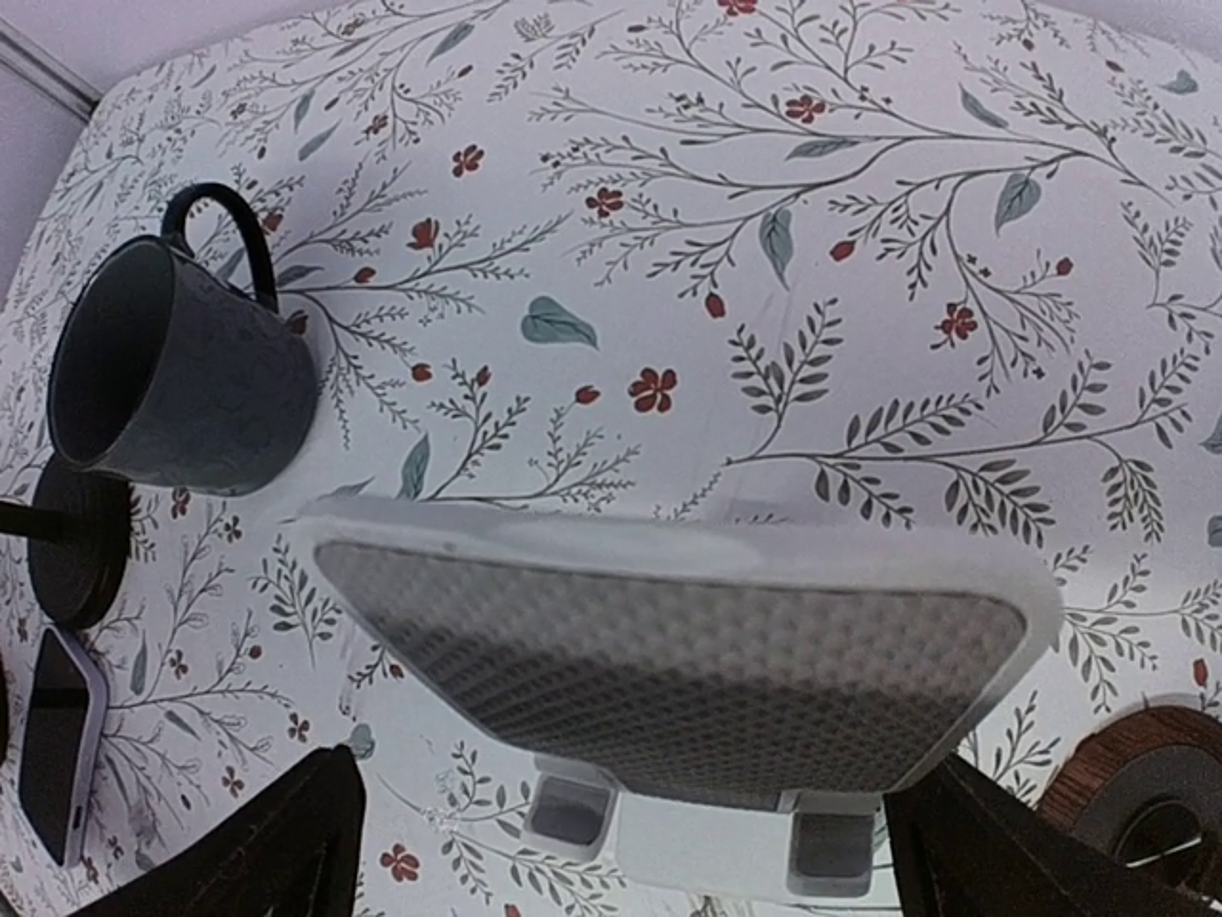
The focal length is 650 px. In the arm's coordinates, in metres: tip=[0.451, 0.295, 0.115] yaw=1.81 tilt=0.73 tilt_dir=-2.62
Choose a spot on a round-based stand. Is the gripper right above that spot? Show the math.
Round-based stand: at (79, 524)
Where the gripper would land: (624, 786)
Offset right in the image ≈ -0.326 m
Offset up in the image ≈ 0.066 m
Image right, in the arm's axes = (cos(yaw), sin(yaw)) = (cos(1.81), sin(1.81)) = (-0.237, 0.972)
Image up, in the arm's axes = (-sin(yaw), cos(yaw)) = (-0.972, -0.237)
Move = offset right * image right + offset up * image up = -0.326 * (-0.237, 0.972) + 0.066 * (-0.972, -0.237) = (0.013, -0.333) m
Target = tip + move = (0.451, 0.295) + (0.013, -0.333) = (0.464, -0.038) m
Distance to move = sqrt(0.013^2 + (-0.333)^2) = 0.333 m
Lined up (within 0.02 m)? 0.333 >= 0.02, so no
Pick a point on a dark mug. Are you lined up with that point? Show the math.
Dark mug: at (184, 386)
Where the gripper would land: (624, 786)
Offset right in the image ≈ -0.155 m
Offset up in the image ≈ 0.099 m
Image right, in the arm's axes = (cos(yaw), sin(yaw)) = (cos(1.81), sin(1.81)) = (-0.237, 0.972)
Image up, in the arm's axes = (-sin(yaw), cos(yaw)) = (-0.972, -0.237)
Move = offset right * image right + offset up * image up = -0.155 * (-0.237, 0.972) + 0.099 * (-0.972, -0.237) = (-0.059, -0.174) m
Target = tip + move = (0.451, 0.295) + (-0.059, -0.174) = (0.392, 0.121) m
Distance to move = sqrt((-0.059)^2 + (-0.174)^2) = 0.184 m
Lined up (within 0.02 m)? 0.184 >= 0.02, so no
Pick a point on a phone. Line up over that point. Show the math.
Phone: at (69, 696)
Where the gripper would land: (624, 786)
Offset right in the image ≈ -0.339 m
Offset up in the image ≈ -0.030 m (as if seen from straight overhead; perspective puts the point's pixel above the landing spot)
Image right, in the arm's axes = (cos(yaw), sin(yaw)) = (cos(1.81), sin(1.81)) = (-0.237, 0.972)
Image up, in the arm's axes = (-sin(yaw), cos(yaw)) = (-0.972, -0.237)
Move = offset right * image right + offset up * image up = -0.339 * (-0.237, 0.972) + (-0.030) * (-0.972, -0.237) = (0.110, -0.322) m
Target = tip + move = (0.451, 0.295) + (0.110, -0.322) = (0.561, -0.027) m
Distance to move = sqrt(0.110^2 + (-0.322)^2) = 0.340 m
Lined up before moving (within 0.02 m)? 0.340 >= 0.02, so no
